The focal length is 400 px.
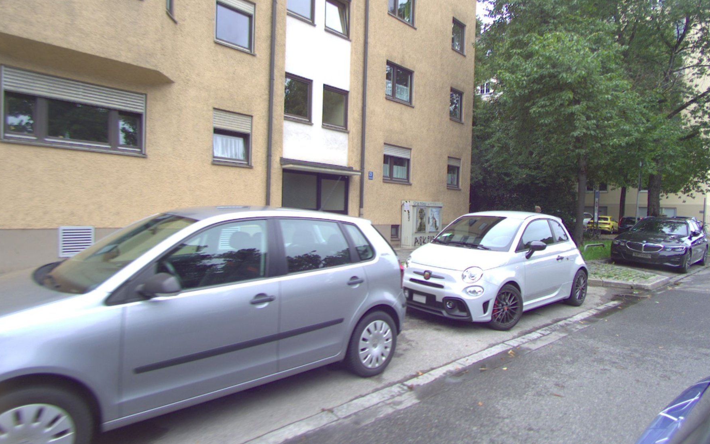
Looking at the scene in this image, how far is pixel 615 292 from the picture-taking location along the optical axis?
7.86 m

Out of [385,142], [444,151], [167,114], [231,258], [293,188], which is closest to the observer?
[231,258]

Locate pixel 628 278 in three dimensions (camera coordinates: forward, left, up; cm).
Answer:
(878, -599, -118)

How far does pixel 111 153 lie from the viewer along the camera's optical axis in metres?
7.94

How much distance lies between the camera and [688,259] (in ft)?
35.2

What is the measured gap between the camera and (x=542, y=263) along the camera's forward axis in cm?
560

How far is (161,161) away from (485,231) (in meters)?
6.85

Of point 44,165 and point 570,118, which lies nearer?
point 44,165

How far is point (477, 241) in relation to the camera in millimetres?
5622

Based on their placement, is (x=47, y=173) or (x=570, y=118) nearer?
(x=47, y=173)

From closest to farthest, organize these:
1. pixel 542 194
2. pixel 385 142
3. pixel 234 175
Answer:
pixel 234 175 < pixel 385 142 < pixel 542 194

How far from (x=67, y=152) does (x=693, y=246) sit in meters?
15.3

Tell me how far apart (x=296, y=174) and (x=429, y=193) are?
630cm

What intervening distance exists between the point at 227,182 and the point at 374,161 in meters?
5.28

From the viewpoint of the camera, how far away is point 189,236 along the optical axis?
8.54 ft

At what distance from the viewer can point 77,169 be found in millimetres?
7570

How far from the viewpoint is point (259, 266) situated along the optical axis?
4413 millimetres

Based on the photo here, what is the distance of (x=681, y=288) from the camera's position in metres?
8.35

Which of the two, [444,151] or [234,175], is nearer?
[234,175]

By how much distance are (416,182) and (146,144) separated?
9355 mm

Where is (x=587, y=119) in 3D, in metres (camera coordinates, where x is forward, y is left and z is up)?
(10.06, -5.88, 2.48)

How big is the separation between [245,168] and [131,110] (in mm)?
2761

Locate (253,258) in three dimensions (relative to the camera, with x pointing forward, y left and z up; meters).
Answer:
(4.38, 1.12, -0.38)
